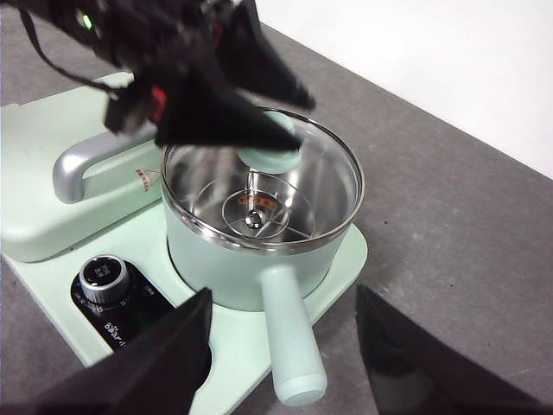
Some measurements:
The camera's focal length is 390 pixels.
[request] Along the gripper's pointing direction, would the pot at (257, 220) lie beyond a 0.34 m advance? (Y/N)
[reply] N
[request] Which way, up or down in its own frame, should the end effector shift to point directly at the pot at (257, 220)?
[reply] down
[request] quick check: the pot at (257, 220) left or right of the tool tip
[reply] left
